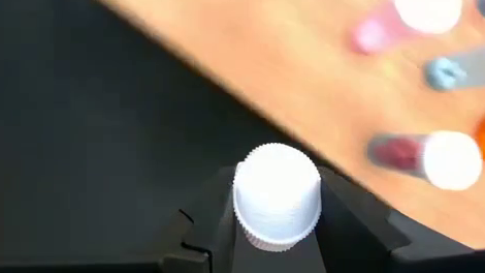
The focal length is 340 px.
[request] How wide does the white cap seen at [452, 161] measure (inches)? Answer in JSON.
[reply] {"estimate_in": 1.1}
